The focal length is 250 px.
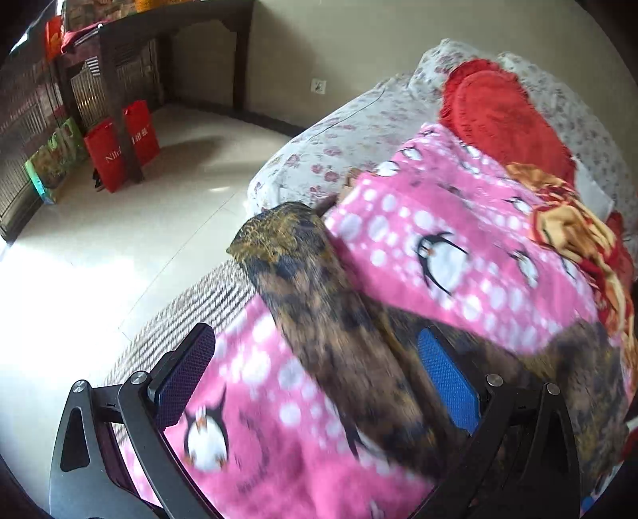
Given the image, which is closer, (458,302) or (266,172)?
(458,302)

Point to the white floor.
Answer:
[99, 255]

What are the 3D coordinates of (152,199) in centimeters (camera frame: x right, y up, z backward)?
(-68.8, 25.9, -84.7)

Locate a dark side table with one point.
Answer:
(114, 80)

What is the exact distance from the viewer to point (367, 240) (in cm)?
20.5

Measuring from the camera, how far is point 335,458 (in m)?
0.113

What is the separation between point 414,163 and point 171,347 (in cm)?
34.6

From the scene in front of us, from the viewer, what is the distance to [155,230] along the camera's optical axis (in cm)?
77.2

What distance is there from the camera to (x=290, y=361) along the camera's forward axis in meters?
0.149

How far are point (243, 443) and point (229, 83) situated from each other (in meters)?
1.642

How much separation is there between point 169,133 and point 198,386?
1508mm

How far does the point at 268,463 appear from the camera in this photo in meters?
0.108

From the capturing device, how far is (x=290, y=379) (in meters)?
0.141

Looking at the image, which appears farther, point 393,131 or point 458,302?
point 393,131

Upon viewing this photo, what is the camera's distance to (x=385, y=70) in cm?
81.6

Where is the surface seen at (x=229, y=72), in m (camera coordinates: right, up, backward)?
(-0.514, 1.118, -1.070)

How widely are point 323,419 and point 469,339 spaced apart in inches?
4.55

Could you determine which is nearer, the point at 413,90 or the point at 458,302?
the point at 458,302

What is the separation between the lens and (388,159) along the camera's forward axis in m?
0.338
